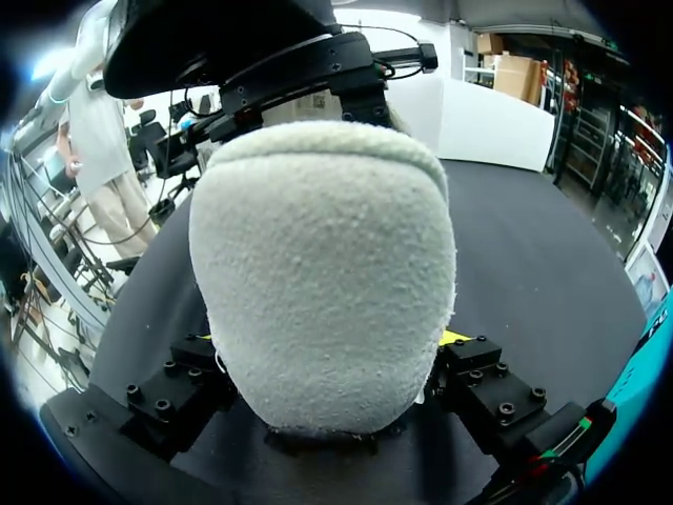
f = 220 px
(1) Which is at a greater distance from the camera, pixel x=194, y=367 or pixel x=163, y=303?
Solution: Pixel x=163, y=303.
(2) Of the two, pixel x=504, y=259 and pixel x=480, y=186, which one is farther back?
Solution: Pixel x=480, y=186.
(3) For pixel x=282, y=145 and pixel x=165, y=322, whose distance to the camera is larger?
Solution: Pixel x=165, y=322.
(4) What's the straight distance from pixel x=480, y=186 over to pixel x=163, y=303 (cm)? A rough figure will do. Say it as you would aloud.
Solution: Thirty-nine centimetres.
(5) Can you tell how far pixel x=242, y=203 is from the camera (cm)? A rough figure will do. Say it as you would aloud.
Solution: Four centimetres.
